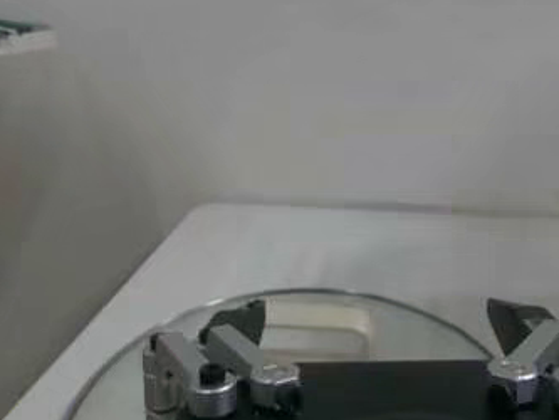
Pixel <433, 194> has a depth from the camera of 0.661 m.
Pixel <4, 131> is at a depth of 0.735 m.
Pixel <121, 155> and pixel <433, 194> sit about 0.393 m from each other.
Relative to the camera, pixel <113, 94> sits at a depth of 0.692 m.
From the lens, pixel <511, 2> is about 0.568 m away.
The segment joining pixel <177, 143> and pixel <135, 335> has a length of 0.308 m.
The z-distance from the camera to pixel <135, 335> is 0.449 m.
